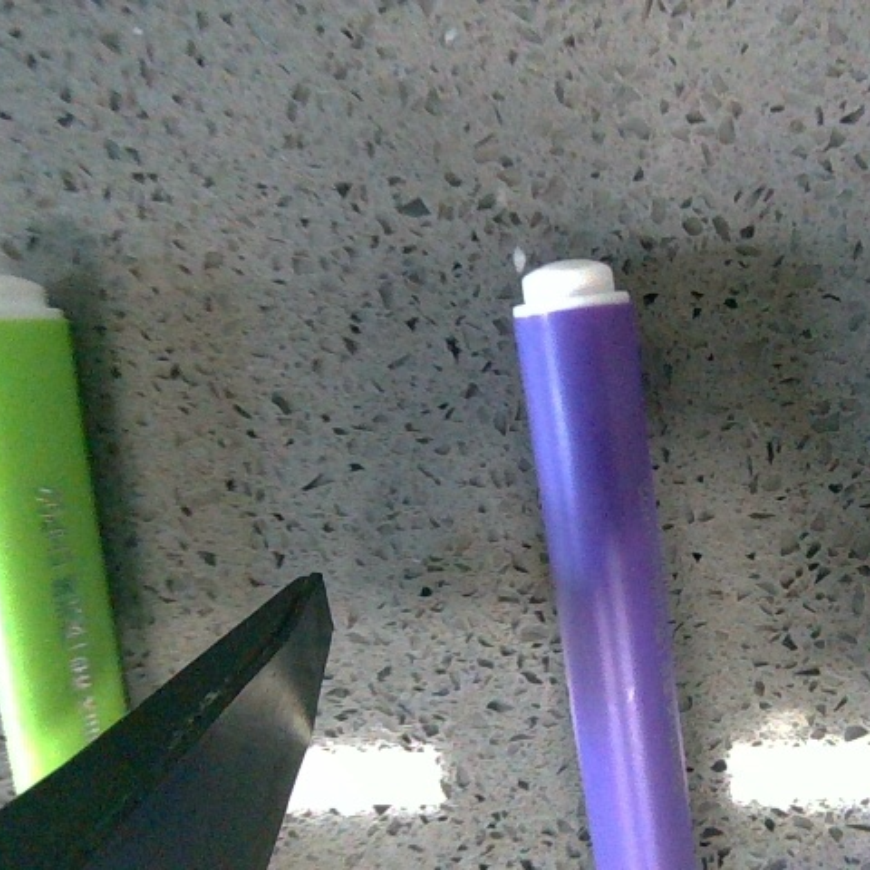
Q: in the tool frame, how should the end effector translate to align with the lime-green marker? Give it in centimeters. Round it. Use signs: + is right and up. (-8, 1)
Compute the depth of the purple pen in camera coordinates. Give it in centimeters. Round it. 10
